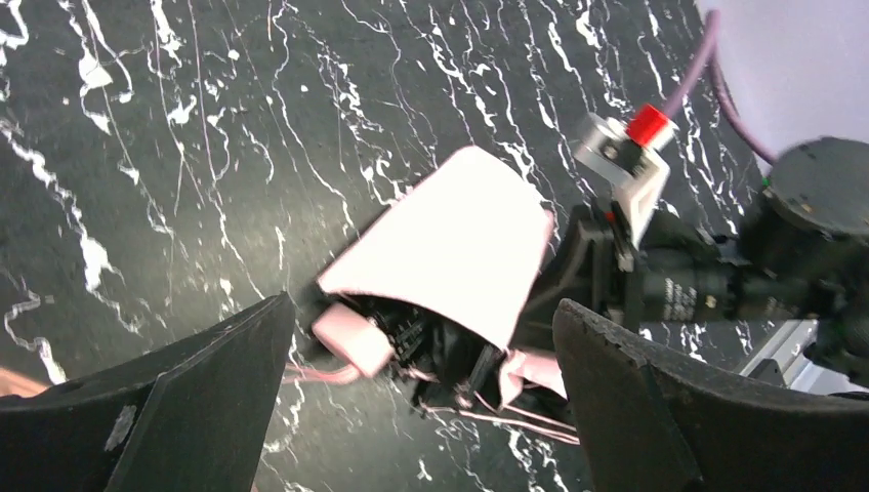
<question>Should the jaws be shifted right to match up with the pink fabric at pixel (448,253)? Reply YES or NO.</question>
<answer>YES.</answer>
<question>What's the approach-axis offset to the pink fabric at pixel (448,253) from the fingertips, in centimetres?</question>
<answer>About 8 cm.</answer>
